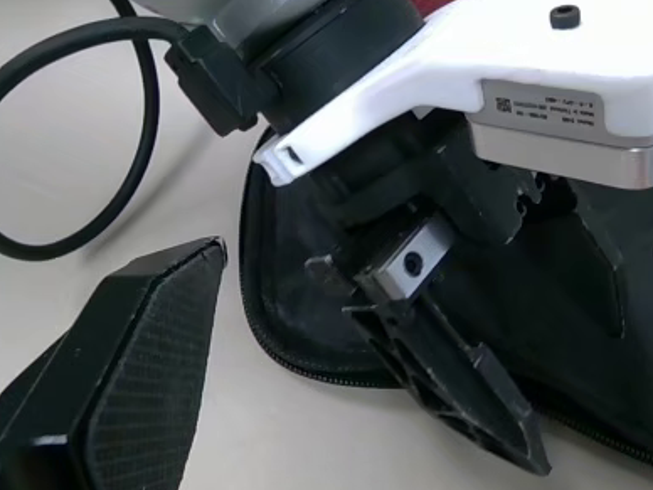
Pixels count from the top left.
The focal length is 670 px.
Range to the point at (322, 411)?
8.4in
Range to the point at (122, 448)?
2.7in
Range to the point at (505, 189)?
6.3in
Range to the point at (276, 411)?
8.3in
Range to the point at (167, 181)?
9.6in
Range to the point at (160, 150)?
9.8in
